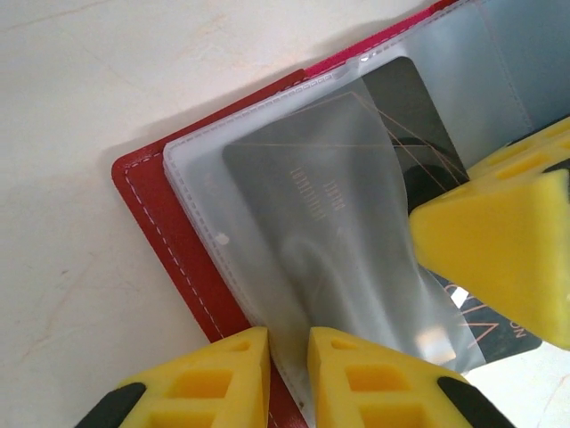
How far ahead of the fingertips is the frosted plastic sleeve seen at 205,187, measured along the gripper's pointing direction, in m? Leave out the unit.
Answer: 0.013
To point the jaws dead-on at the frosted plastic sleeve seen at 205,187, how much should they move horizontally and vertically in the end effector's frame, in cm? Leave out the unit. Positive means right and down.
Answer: (-2.2, -4.0)
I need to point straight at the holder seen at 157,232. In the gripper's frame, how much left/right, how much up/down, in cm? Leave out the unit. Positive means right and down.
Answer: (-3.5, -2.8)
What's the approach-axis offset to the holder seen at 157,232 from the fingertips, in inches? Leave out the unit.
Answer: 0.4
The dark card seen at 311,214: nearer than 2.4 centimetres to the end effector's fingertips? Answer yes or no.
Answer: No.
